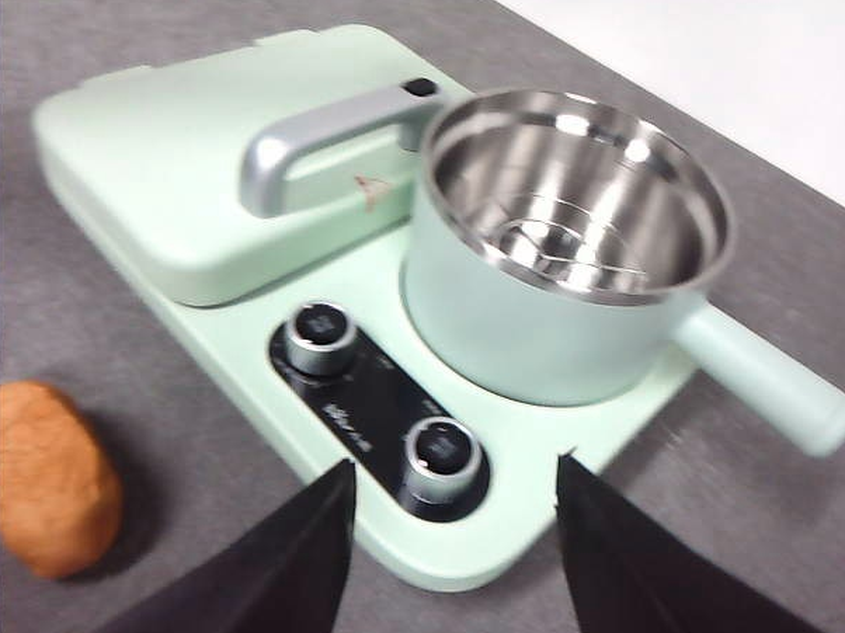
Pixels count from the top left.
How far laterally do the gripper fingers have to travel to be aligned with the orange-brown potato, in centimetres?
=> Should be 16.3 cm left.
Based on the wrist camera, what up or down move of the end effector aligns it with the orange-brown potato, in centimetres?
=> The orange-brown potato is 9.4 cm down.
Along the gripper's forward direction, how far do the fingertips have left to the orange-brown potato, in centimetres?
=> Around 11.1 cm forward.
